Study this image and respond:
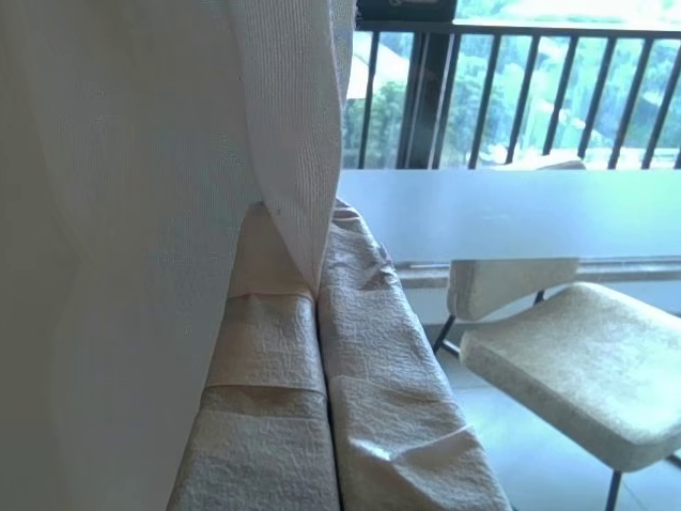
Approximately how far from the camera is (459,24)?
203.8 cm

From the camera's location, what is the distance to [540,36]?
6.950 feet

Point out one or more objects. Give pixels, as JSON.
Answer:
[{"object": "white sheer curtain", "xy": [266, 74]}]

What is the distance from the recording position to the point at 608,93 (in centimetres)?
224.2

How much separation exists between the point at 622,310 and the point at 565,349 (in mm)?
272

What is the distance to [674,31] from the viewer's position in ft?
7.196

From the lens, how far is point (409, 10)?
78.18 inches

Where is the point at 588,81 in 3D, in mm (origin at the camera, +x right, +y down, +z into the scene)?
(740, -521, 2210)

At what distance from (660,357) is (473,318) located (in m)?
0.457

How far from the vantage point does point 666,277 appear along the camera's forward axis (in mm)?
2497

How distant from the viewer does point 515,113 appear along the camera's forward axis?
2.195 metres

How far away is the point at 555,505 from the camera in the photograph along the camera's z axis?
6.226ft

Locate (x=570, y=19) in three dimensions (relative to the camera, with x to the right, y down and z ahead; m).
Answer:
(0.666, -0.688, 2.138)

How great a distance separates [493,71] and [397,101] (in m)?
0.297
